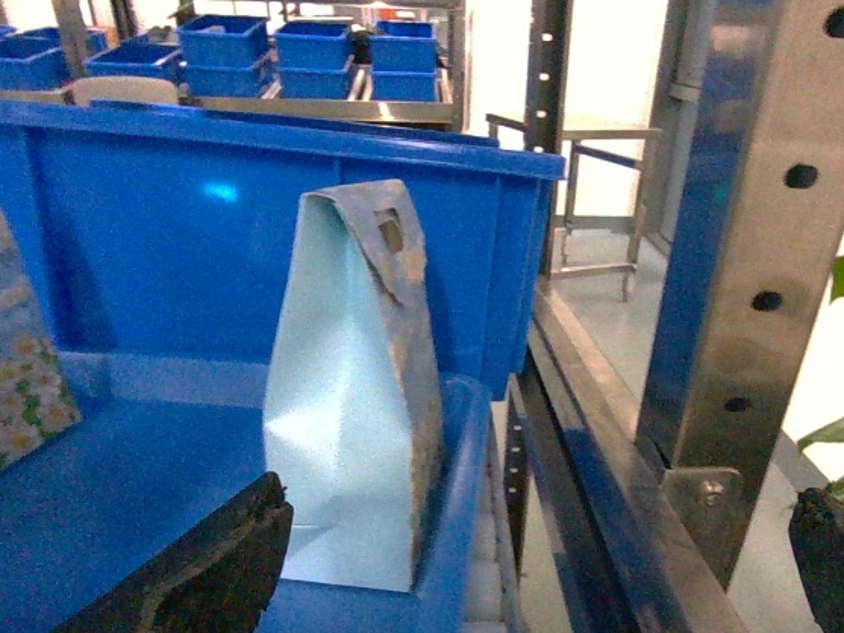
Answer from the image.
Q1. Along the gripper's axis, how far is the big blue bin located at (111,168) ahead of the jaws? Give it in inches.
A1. 11.8 in

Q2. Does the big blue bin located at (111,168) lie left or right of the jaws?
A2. left

